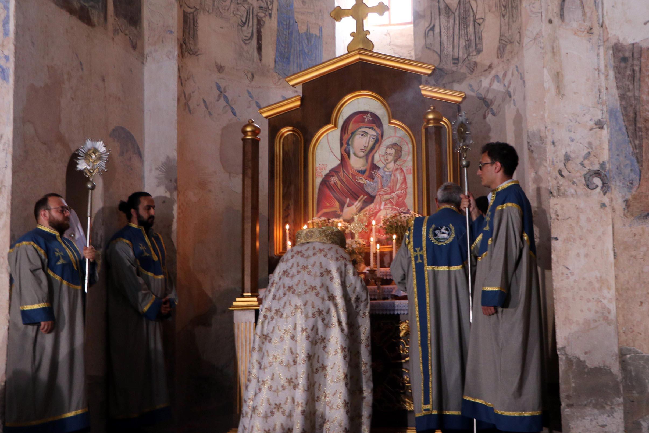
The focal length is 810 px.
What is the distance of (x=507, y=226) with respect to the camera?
5.40m

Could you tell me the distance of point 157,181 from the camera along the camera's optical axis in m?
8.90

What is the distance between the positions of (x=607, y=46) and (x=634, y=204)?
105cm

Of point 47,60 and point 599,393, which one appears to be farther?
point 47,60

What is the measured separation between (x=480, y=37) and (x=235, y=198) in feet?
11.4

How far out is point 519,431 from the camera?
16.8 feet

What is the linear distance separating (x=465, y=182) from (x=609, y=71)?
1330 mm

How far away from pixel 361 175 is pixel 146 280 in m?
2.43

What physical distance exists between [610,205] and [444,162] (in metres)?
3.12

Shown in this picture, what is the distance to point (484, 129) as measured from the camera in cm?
921

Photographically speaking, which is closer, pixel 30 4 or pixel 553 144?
pixel 553 144

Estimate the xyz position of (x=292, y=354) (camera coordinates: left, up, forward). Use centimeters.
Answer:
(24, -102, 605)

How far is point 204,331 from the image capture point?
929 cm

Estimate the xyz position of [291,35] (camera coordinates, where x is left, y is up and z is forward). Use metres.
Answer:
(0.41, 2.29, 10.27)

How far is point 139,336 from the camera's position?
752 cm

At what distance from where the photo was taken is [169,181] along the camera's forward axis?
888 cm

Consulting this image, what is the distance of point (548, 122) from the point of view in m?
5.35

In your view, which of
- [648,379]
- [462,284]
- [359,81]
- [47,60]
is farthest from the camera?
[359,81]

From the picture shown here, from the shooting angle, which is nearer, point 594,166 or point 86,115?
point 594,166

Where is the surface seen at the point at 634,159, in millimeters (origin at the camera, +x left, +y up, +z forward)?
(-1977, 360, 5130)

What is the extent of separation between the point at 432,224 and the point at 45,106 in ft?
11.5

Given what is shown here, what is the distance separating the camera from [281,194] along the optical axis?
8502mm

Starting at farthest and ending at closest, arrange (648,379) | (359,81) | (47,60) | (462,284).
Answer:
(359,81)
(47,60)
(462,284)
(648,379)
